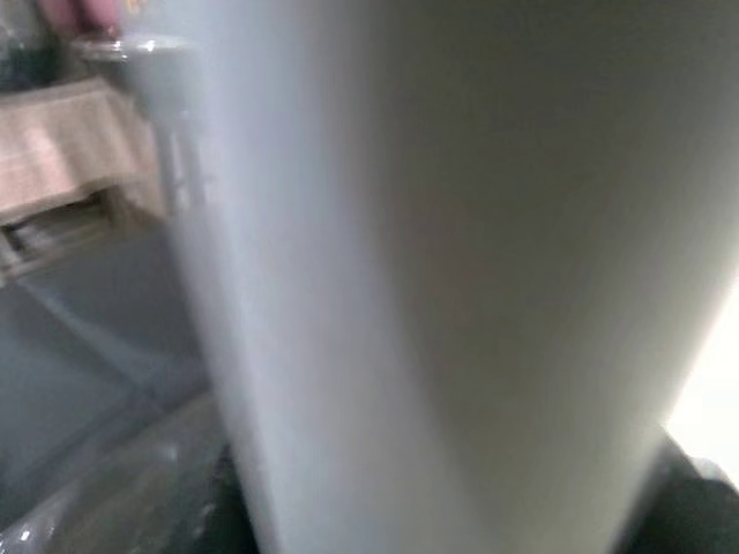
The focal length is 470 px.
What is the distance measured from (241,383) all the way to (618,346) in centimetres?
5.4

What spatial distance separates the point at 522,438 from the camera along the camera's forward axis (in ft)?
0.214

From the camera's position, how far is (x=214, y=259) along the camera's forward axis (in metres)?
0.059

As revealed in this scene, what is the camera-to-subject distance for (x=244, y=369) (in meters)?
0.064

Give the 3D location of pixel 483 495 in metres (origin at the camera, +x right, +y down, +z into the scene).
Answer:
(0.017, 0.034, 0.069)

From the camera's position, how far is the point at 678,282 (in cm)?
9.2

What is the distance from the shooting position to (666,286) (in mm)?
85

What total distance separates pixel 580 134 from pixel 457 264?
1.9cm

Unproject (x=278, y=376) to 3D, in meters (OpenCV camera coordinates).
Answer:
(-0.012, 0.014, 0.062)

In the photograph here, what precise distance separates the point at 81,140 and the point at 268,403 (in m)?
0.972

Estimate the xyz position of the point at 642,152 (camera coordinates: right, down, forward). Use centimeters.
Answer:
(3.1, -1.3, 5.3)

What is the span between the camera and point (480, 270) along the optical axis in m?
0.052

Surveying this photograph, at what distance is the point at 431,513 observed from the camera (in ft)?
0.230

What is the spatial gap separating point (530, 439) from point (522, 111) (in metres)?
0.045

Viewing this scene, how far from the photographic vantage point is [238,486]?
0.210 feet

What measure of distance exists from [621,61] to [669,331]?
0.124m

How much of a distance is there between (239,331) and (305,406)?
0.013 m

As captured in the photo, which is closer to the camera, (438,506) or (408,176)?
(408,176)

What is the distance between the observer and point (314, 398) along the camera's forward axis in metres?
0.062
